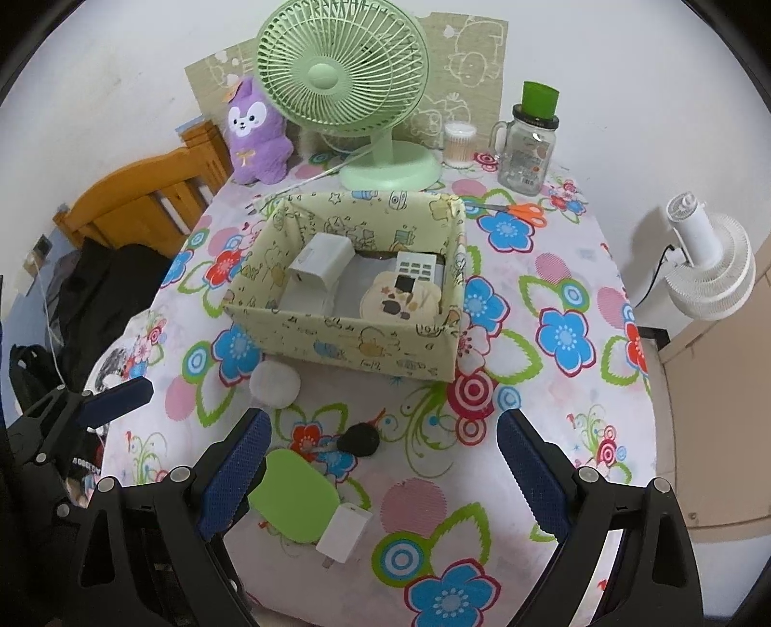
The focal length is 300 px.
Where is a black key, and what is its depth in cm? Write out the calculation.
Pixel: (359, 440)
Endpoints: (343, 433), (378, 446)
Apparent size = sqrt((378 - 343)**2 + (446 - 433)**2) = 37 px
True size ~ 3.4 cm
Depth = focal length * true size / apparent size = 300 * 3.4 / 37 = 27.6 cm
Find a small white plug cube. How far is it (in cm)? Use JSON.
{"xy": [343, 531], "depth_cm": 19.1}
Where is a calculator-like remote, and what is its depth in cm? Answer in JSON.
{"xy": [417, 270], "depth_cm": 30.8}
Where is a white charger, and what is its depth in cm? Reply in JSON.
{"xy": [322, 263], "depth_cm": 27.5}
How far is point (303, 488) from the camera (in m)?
0.23
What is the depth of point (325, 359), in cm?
27.2
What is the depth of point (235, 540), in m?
0.21
